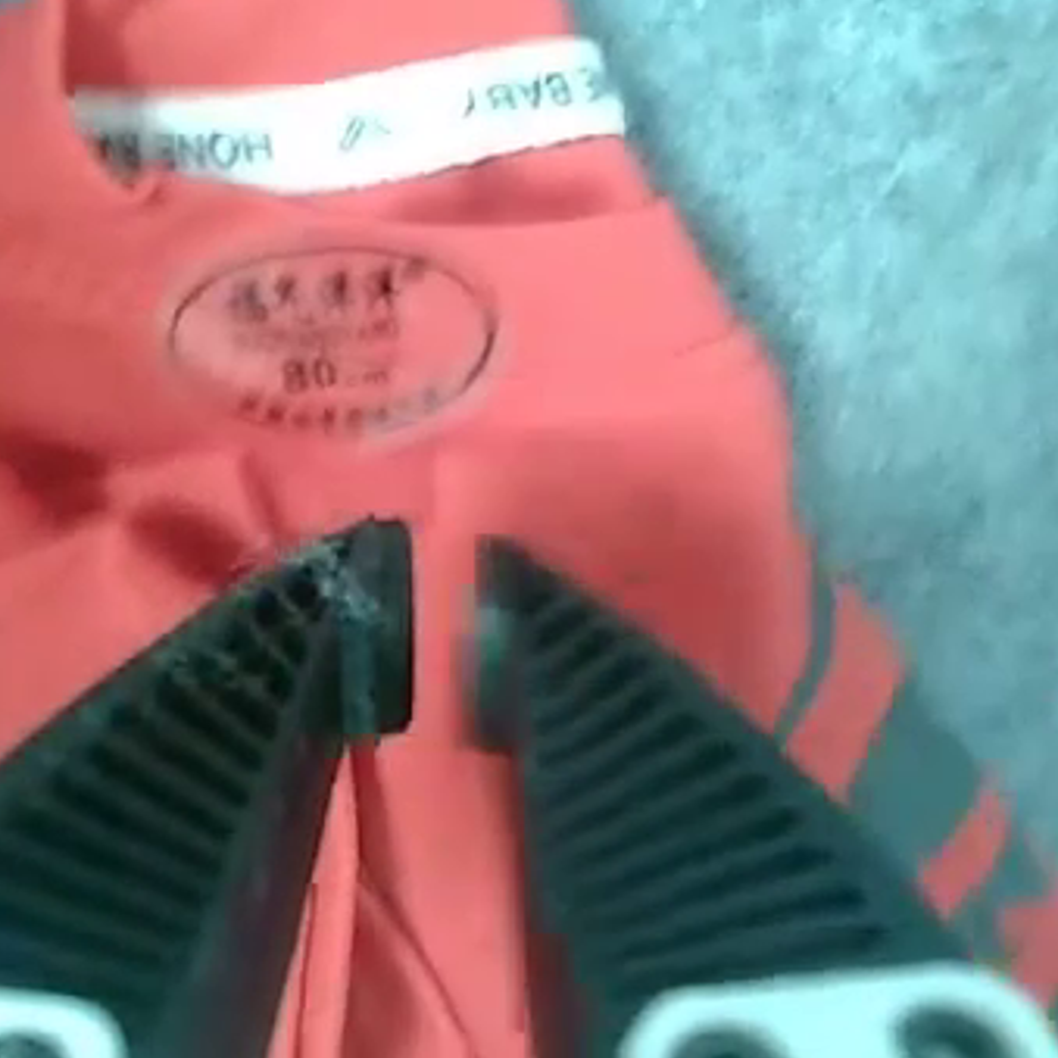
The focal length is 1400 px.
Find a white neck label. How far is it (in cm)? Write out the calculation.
Pixel: (469, 107)
Opposite edges: (102, 151), (617, 96)
Span in pixels = sqrt((617 - 102)^2 + (151 - 96)^2) = 518 px
Real span: about 5.3 cm
Distance from the camera = focal length * real span / span in pixels = 1400 * 5.3 / 518 = 14.3 cm
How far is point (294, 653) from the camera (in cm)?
11.3
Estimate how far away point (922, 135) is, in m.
0.168
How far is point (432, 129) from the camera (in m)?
0.144
